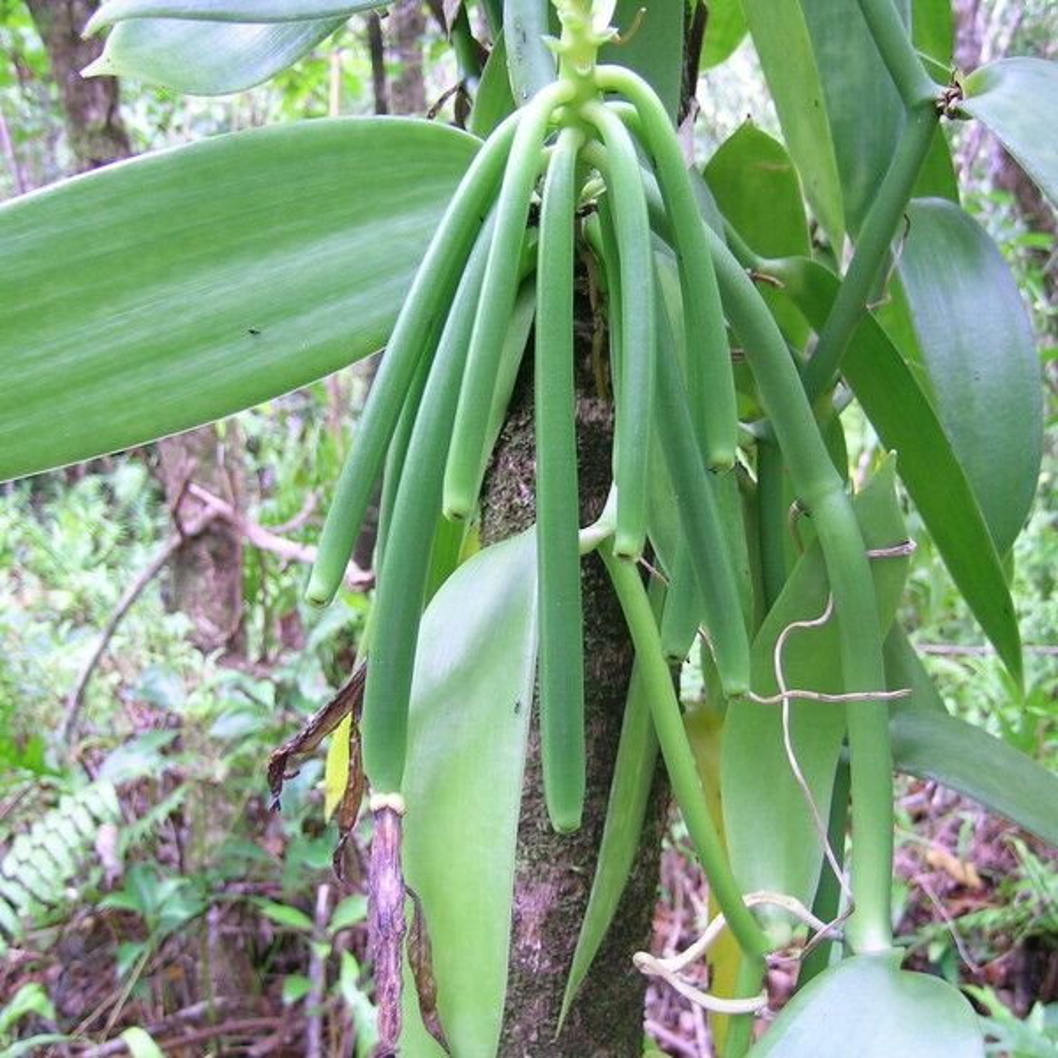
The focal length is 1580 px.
Checking: how far is the green vanilla pod @ 561,499 from my camera right now? [inches]
14.0 inches.

Which object, the tree trunk @ 603,715 or the green leaf @ 471,785, has more distance to the camera?
The tree trunk.

How far is it from the tree trunk @ 603,715 over to the green vanilla pod @ 561,499? [inches]
4.7 inches.

In this picture, how far from the camera is the thick green stem @ 841,586? [inches]
16.5 inches.

Say which is nearer to the lens: the point at 242,194 or the point at 960,514.
The point at 242,194.

